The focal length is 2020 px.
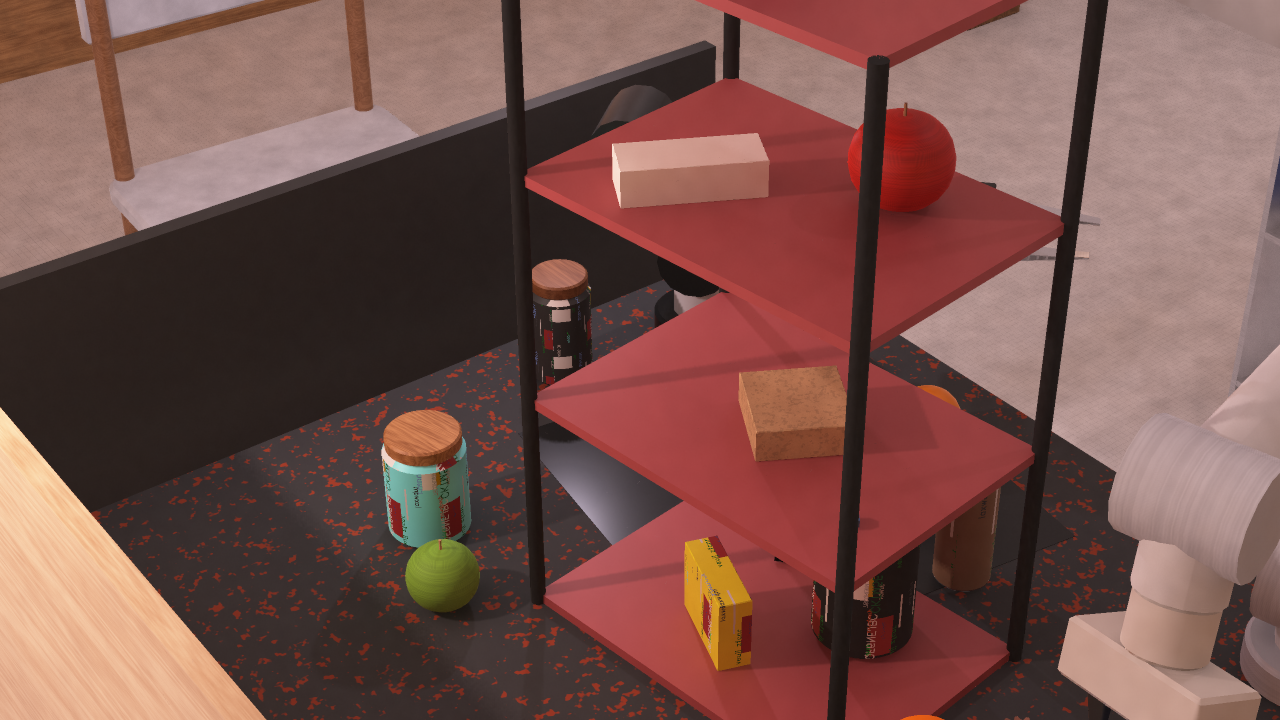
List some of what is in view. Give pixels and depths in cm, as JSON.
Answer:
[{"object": "box", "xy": [794, 412], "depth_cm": 163.0}]

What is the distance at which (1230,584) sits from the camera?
136.6cm

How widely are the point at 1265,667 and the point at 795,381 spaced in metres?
0.467

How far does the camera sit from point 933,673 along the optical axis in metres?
1.730

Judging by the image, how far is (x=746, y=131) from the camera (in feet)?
5.370

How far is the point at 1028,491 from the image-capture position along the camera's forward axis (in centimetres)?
165.4

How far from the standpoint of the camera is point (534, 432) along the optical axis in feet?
5.627

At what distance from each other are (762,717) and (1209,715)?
1.468 ft

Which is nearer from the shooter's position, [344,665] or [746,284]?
[746,284]

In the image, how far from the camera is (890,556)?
1.526 m

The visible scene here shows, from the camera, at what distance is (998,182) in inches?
148.59

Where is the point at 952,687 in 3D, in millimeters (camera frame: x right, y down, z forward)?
(266, 278, 1715)

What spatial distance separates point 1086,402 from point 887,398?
1568 mm

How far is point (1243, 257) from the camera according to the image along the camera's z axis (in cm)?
354.4

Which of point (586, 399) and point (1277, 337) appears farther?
point (1277, 337)

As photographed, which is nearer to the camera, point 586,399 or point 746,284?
point 746,284

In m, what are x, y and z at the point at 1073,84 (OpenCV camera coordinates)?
(0.883, -0.561, 4.110)

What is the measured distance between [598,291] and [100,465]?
2.037ft
